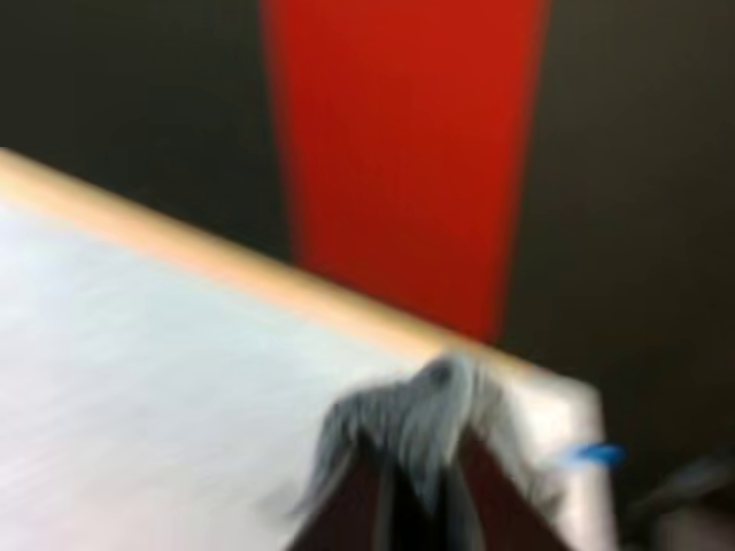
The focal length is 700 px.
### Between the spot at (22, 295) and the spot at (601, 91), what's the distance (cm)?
Approximately 49.7 cm.

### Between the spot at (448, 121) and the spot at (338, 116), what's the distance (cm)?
Approximately 11.9 cm.

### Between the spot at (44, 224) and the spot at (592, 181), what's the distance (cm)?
Approximately 49.4 cm.

